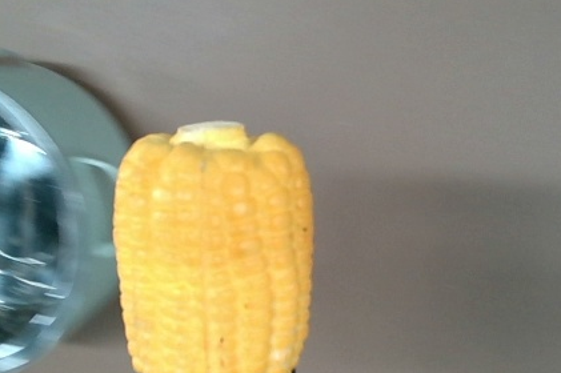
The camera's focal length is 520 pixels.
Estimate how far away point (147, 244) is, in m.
0.114
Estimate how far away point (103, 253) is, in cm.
39.1
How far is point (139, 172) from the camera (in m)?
0.114
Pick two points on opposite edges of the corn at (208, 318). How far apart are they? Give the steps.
Physical size ≈ 4.4 cm
Opposite edges: (124, 318), (307, 318)
Size in the image = 307 - 124 = 183 px
